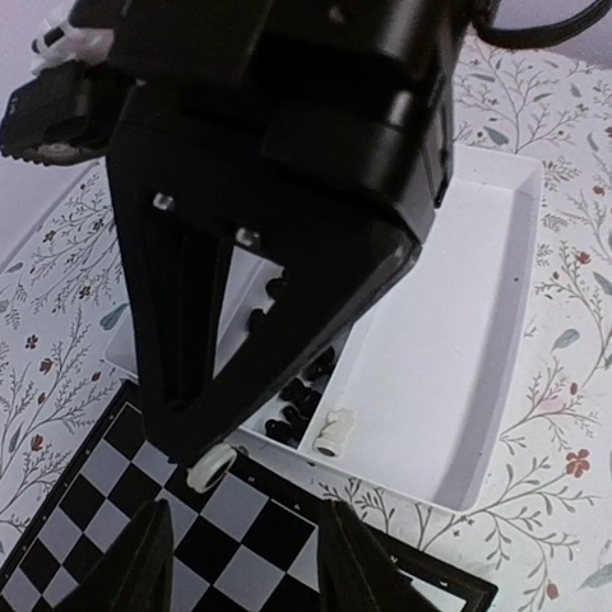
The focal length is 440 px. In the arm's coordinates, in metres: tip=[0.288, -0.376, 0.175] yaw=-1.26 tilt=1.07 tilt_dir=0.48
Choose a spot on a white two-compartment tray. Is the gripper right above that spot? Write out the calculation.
White two-compartment tray: pixel (427, 360)
Where the gripper would land: (332, 540)
Offset right in the image ≈ 0.072 m
Offset up in the image ≈ 0.105 m
Image right, in the arm's axes = (cos(yaw), sin(yaw)) = (cos(-1.26), sin(-1.26)) = (0.306, -0.952)
Image up, in the arm's axes = (-sin(yaw), cos(yaw)) = (0.952, 0.306)
Move = offset right × image right + offset up × image up = 0.072 × (0.306, -0.952) + 0.105 × (0.952, 0.306) = (0.122, -0.036) m
Target = tip + move = (0.288, -0.376) + (0.122, -0.036) = (0.410, -0.412) m
Distance to move = √(0.122² + (-0.036)²) = 0.127 m
Lined up (within 0.02 m)? 0.127 ≥ 0.02, so no
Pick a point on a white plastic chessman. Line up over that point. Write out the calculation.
White plastic chessman: pixel (214, 464)
Where the gripper would land: (332, 540)
Offset right in the image ≈ -0.012 m
Offset up in the image ≈ 0.016 m
Image right, in the arm's axes = (cos(yaw), sin(yaw)) = (cos(-1.26), sin(-1.26)) = (0.306, -0.952)
Image up, in the arm's axes = (-sin(yaw), cos(yaw)) = (0.952, 0.306)
Move = offset right × image right + offset up × image up = -0.012 × (0.306, -0.952) + 0.016 × (0.952, 0.306) = (0.012, 0.016) m
Target = tip + move = (0.288, -0.376) + (0.012, 0.016) = (0.300, -0.360) m
Distance to move = √(0.012² + 0.016²) = 0.02000 m
Lined up before moving (within 0.02 m)? 0.02000 ≥ 0.02, so no
